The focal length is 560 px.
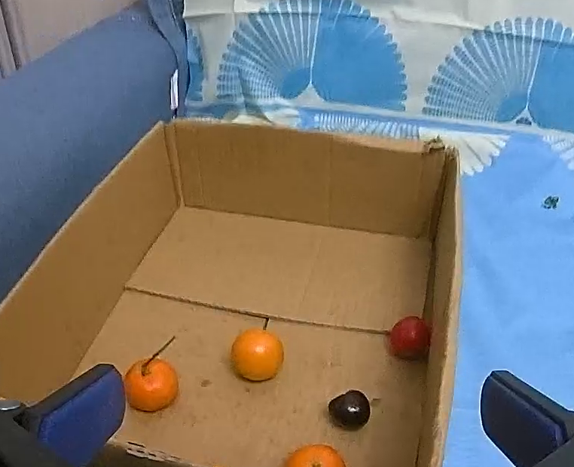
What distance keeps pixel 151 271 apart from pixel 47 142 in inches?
6.84

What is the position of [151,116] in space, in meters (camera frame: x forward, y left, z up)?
(0.711, 0.178, 0.152)

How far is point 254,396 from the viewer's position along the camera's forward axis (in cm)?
40.6

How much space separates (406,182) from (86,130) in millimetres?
345

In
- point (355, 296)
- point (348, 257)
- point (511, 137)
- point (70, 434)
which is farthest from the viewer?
point (511, 137)

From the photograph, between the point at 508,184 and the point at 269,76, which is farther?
the point at 269,76

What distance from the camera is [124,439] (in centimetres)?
37.3

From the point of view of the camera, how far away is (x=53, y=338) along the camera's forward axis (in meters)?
0.398

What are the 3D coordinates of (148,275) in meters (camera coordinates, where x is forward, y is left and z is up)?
(0.516, 0.130, -0.039)

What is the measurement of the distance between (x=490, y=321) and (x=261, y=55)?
48.6cm

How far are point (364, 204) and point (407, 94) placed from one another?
285mm

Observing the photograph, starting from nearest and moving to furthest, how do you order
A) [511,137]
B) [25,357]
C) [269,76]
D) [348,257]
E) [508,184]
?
[25,357] → [348,257] → [508,184] → [511,137] → [269,76]

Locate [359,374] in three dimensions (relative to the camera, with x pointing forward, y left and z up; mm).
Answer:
(419, -55, -107)

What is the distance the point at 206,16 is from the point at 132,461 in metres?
0.654

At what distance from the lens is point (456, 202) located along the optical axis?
0.415 m

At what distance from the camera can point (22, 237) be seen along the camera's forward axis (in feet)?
1.576

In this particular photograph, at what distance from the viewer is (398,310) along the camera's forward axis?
1.535 ft

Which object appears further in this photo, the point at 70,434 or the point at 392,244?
the point at 392,244

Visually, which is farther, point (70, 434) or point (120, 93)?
point (120, 93)

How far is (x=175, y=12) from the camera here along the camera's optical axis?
2.558 ft

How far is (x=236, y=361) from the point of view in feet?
1.355

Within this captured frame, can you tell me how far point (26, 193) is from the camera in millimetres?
486

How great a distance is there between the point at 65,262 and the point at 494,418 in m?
0.363
